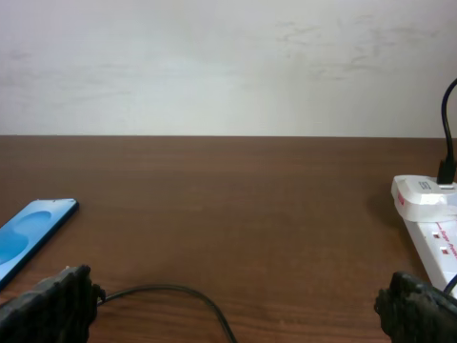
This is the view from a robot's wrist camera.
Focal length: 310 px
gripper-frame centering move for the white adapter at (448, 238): Right 20.8 cm, then down 12.0 cm.
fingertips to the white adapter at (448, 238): 30.1 cm.
